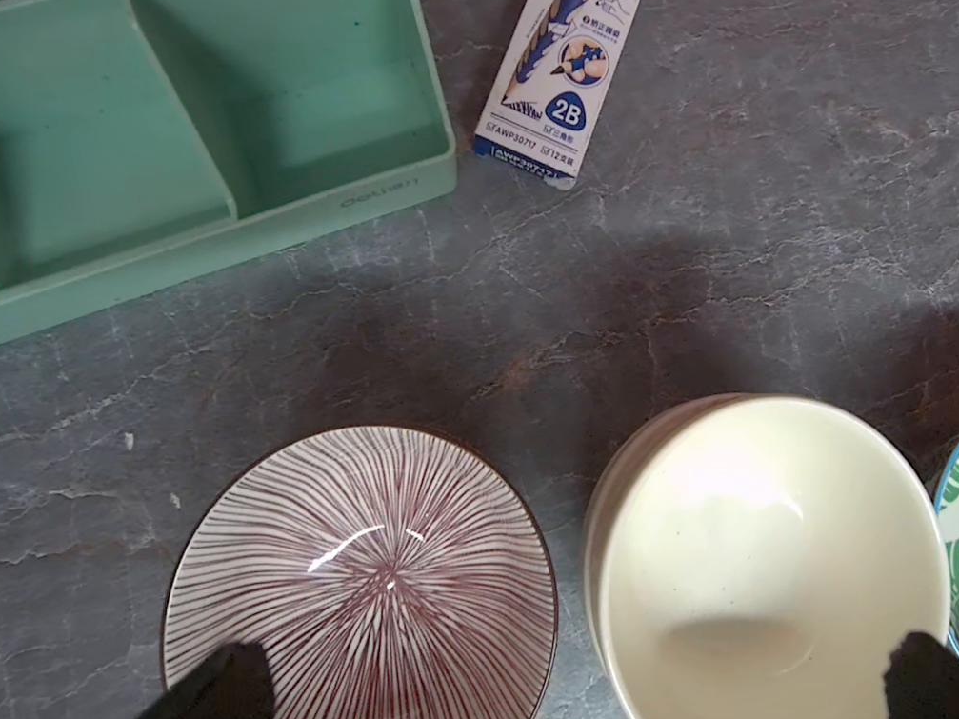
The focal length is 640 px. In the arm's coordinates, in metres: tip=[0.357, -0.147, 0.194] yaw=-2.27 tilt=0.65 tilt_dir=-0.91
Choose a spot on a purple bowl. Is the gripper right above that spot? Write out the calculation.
Purple bowl: at (361, 628)
Spot straight below the gripper: (521, 535)
Gap right in the picture ≈ -0.055 m
Gap up in the picture ≈ -0.036 m
Picture right, in the arm's axes = (cos(yaw), sin(yaw)) = (cos(-2.27), sin(-2.27)) = (-0.644, -0.765)
Picture up, in the arm's axes = (-sin(yaw), cos(yaw)) = (0.765, -0.644)
Move = gap right · picture right + gap up · picture up = -0.055 · (-0.644, -0.765) + (-0.036) · (0.765, -0.644) = (0.008, 0.065) m
New position = tip + move = (0.357, -0.147) + (0.008, 0.065) = (0.365, -0.082) m
Distance to move = √(0.008² + 0.065²) = 0.065 m
Lined up (within 0.02 m)? 0.065 ≥ 0.02, so no
